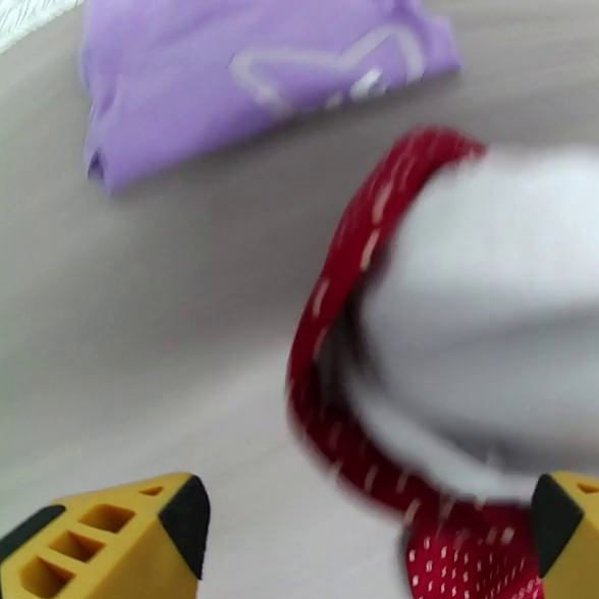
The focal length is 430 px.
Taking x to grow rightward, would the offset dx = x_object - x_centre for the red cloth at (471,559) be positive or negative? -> positive
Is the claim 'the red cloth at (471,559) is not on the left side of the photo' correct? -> yes
